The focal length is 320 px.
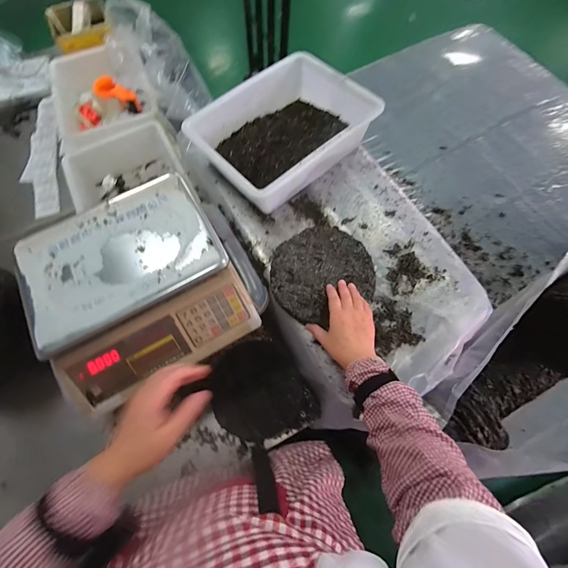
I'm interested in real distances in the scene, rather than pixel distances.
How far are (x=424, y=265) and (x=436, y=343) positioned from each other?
0.16m

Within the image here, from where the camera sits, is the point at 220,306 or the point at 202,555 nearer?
the point at 202,555

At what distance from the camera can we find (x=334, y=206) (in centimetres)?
71.2

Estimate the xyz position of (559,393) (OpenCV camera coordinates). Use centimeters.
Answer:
(61.5, 24.3, 74.9)

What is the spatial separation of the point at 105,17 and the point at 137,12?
114 millimetres

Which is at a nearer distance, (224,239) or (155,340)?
(155,340)

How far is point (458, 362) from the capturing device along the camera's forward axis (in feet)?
1.97

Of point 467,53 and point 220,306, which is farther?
point 467,53

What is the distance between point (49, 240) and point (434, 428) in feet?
2.19

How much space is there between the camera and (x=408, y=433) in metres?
0.41

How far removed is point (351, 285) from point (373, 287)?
4.9 cm

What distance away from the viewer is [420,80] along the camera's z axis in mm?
976

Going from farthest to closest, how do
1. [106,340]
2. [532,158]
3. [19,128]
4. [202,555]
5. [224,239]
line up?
[19,128] → [532,158] → [224,239] → [106,340] → [202,555]

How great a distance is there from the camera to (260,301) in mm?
654

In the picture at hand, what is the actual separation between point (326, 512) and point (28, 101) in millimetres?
1428

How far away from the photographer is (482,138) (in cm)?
88.2

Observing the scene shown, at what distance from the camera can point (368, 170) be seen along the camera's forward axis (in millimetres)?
746

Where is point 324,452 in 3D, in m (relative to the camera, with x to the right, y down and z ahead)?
(0.082, 0.340, 0.673)

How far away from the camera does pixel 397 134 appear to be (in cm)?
88.5

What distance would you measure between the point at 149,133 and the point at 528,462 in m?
1.12

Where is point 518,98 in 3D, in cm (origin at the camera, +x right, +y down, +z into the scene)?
(67.0, -53.1, 92.2)

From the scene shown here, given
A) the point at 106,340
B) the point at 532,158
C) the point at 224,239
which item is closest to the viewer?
the point at 106,340

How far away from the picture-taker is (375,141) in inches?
34.36
